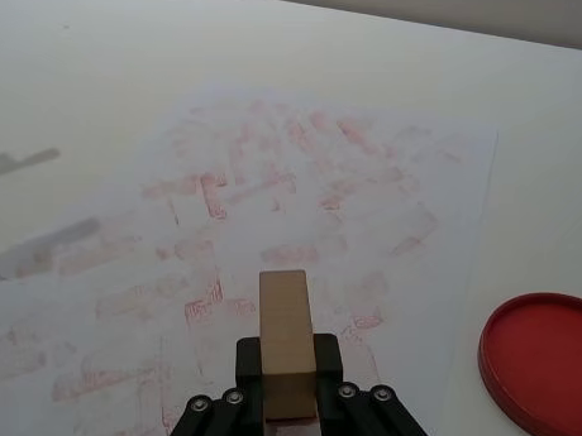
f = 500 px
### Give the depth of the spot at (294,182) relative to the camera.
Close to 28.3 centimetres.

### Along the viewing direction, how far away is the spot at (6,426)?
Estimated at 17.6 centimetres.

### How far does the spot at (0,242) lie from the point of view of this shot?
I'd say 24.8 centimetres.

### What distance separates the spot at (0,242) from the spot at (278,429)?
My estimate is 17.3 centimetres.

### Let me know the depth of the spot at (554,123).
32.1 centimetres from the camera.

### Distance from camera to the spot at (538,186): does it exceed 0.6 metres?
No

